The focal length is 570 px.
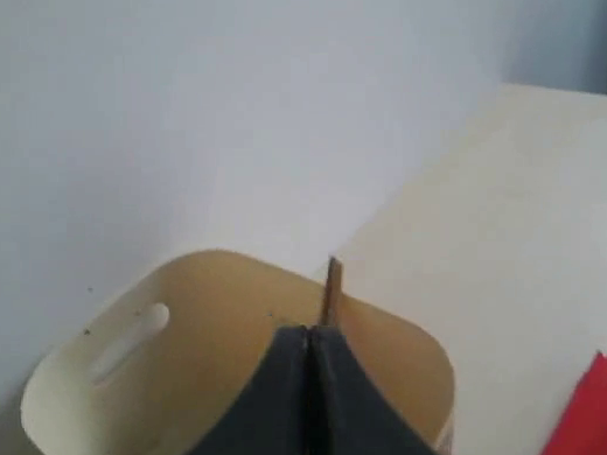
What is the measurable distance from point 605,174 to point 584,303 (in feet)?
0.654

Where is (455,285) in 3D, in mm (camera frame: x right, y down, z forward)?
(146, 55, 550)

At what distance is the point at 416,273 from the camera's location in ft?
1.878

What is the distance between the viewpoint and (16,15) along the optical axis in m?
0.296

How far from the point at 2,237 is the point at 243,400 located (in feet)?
0.965

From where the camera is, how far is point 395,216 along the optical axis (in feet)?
2.127

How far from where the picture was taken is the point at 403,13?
1.879 feet

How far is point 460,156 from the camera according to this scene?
0.714m

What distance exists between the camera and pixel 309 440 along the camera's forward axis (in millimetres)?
102

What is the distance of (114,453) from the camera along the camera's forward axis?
44.1cm

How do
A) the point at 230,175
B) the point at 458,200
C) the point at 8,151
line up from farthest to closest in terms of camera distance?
the point at 458,200
the point at 230,175
the point at 8,151

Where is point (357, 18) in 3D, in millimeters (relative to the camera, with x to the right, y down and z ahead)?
(49, -190, 518)

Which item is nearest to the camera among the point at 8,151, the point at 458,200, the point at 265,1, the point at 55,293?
the point at 8,151

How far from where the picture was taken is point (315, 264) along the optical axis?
0.596m

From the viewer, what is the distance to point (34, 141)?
1.069 feet

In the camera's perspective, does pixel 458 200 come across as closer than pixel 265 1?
No

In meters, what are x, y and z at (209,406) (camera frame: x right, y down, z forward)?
(-0.080, 0.152, 0.493)

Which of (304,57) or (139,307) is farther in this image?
(304,57)

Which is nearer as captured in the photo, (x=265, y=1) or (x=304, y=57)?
(x=265, y=1)

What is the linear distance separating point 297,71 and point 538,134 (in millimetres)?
383

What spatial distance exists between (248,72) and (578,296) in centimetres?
34.5

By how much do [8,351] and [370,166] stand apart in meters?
0.389

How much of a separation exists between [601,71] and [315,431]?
1310 millimetres
